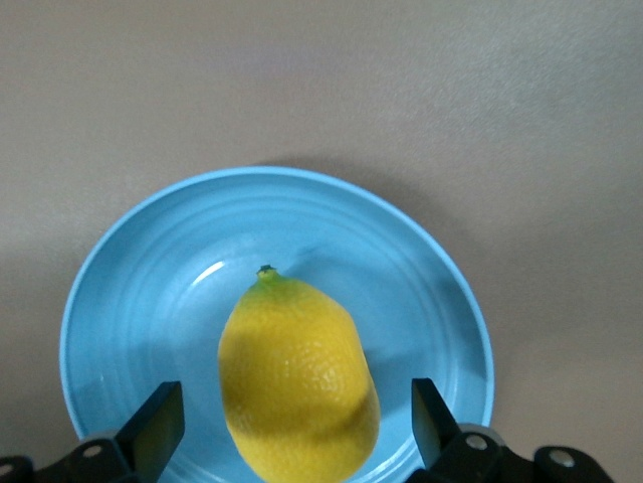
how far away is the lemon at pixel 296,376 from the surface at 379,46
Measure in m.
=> About 0.140 m, straight-line.
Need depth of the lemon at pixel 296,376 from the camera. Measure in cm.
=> Around 13.2 cm.
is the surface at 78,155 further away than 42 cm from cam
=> no
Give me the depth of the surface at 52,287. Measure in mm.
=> About 204 mm.
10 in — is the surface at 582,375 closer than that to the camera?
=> yes
